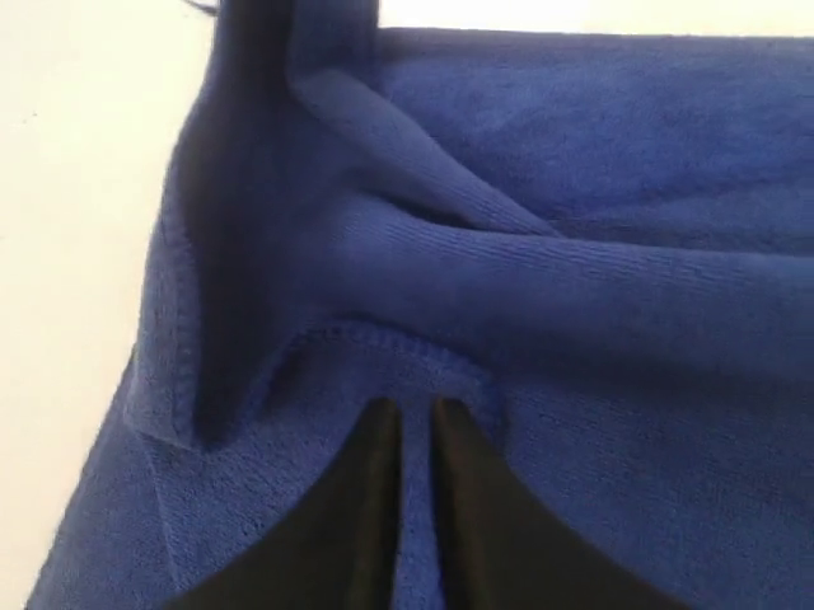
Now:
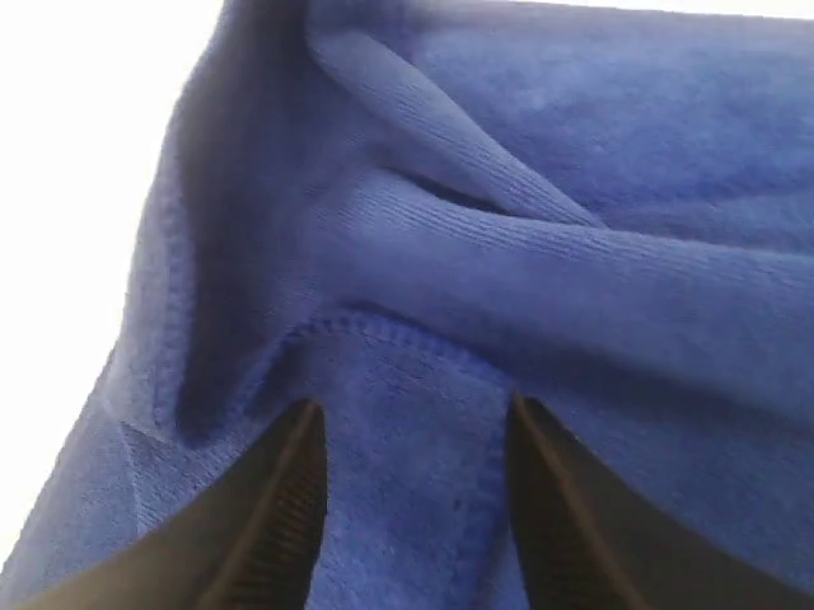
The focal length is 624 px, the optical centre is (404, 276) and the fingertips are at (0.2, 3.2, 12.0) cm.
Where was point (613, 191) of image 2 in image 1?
[567, 200]
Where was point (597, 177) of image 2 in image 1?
[552, 188]
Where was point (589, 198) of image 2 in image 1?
[546, 208]
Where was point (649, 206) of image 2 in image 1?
[598, 212]
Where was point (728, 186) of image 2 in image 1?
[664, 191]
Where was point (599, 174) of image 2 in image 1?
[554, 185]
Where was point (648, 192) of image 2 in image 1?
[597, 199]
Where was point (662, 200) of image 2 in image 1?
[609, 205]
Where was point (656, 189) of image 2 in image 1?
[604, 197]
